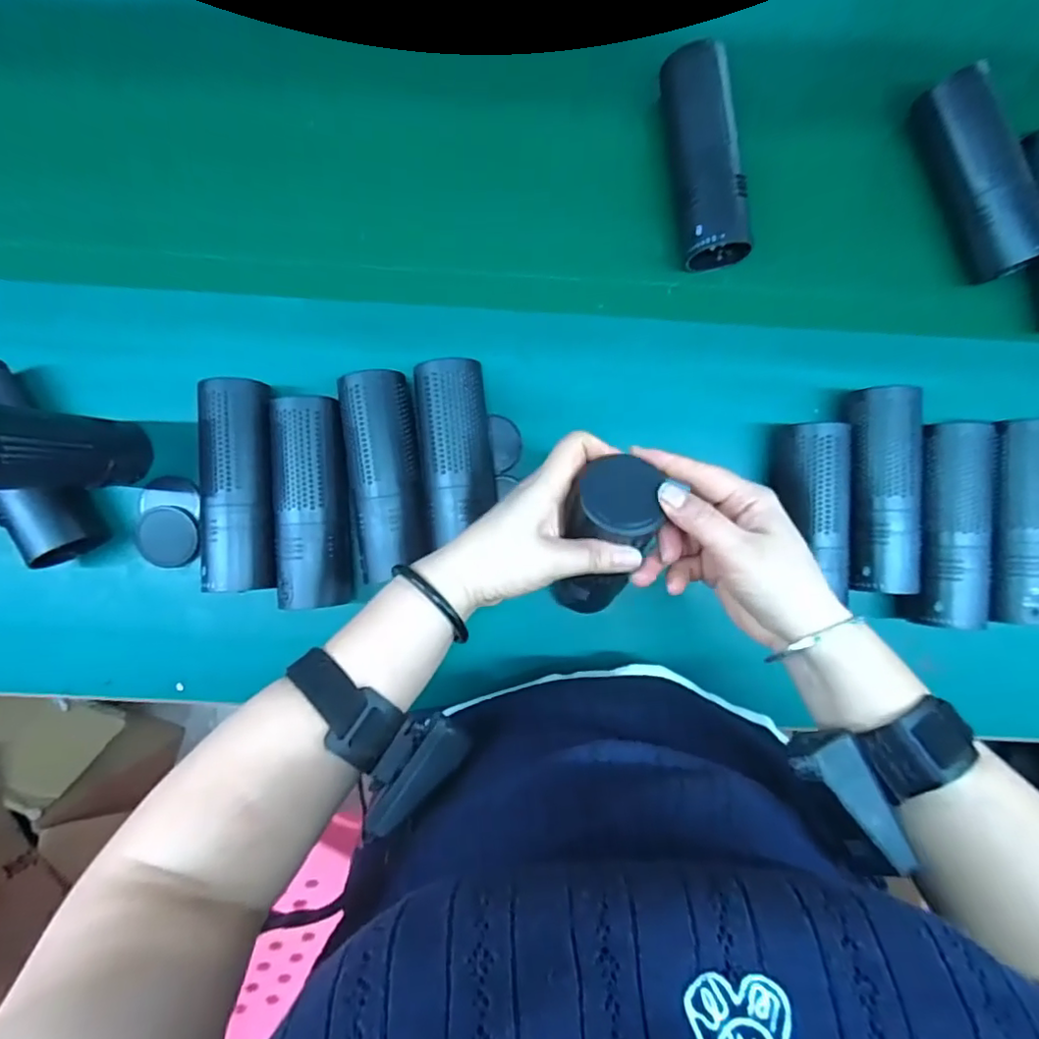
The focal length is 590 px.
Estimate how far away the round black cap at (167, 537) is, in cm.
50.0
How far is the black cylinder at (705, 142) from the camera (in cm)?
47.9
